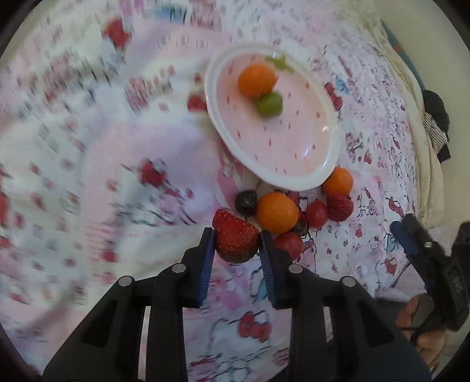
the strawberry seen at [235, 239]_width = 3 cm.
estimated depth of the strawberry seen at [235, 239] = 11 cm.
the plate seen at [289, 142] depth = 22 cm.
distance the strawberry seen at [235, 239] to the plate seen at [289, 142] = 16 cm.
